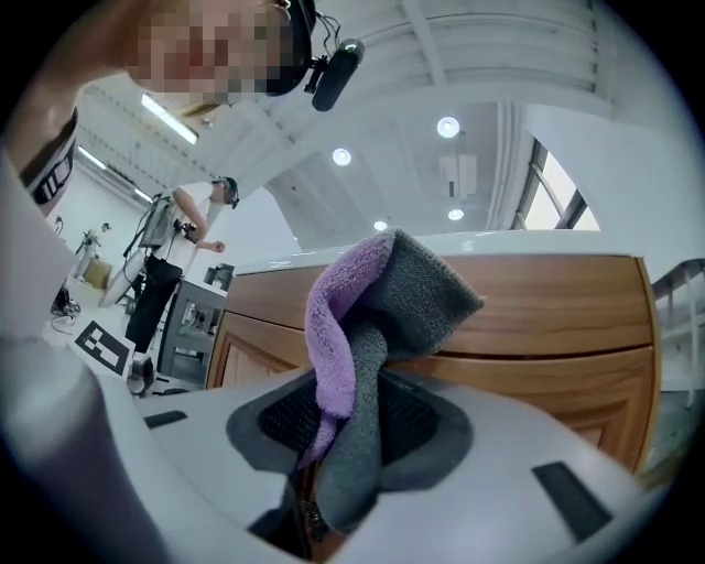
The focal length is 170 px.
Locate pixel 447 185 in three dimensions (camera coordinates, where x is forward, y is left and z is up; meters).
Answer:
(4.182, -2.871, 2.987)

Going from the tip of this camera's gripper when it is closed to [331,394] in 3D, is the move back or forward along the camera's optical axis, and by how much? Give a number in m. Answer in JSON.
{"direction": "back", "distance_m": 0.033}

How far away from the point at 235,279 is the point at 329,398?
0.32 metres

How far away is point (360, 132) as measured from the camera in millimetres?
1345

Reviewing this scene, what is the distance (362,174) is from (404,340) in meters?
5.63

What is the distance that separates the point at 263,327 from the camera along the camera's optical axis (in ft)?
0.64

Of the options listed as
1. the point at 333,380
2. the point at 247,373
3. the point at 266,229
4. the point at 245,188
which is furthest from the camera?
the point at 266,229

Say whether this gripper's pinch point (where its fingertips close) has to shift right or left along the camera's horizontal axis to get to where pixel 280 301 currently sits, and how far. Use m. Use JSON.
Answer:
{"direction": "left", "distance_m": 0.083}

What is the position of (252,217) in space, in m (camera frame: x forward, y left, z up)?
(3.198, 2.213, 1.475)

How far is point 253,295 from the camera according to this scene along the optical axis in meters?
0.23

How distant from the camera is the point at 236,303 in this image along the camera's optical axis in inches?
10.12

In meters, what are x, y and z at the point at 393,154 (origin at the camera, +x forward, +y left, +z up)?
(3.791, -1.119, 3.545)

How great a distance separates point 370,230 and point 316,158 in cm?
353.5

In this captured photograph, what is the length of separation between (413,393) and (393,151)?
5234 millimetres

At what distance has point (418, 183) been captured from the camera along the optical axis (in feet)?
14.65

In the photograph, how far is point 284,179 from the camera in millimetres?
4942

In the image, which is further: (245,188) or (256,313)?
(245,188)

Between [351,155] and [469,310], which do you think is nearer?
[469,310]

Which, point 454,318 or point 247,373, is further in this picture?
point 247,373

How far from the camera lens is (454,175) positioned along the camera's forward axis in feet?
12.45

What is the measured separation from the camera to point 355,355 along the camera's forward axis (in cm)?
9.5

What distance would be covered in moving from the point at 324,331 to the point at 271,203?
4.71 meters

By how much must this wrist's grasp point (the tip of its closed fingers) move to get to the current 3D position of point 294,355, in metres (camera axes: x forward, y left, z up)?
(0.047, 0.051, -0.018)

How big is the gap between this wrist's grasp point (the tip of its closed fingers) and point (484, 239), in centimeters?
14.3

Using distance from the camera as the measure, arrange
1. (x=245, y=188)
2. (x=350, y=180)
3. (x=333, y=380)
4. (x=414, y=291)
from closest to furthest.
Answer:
(x=333, y=380) < (x=414, y=291) < (x=245, y=188) < (x=350, y=180)

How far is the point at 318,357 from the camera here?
81mm

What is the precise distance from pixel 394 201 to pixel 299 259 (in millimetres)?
6031
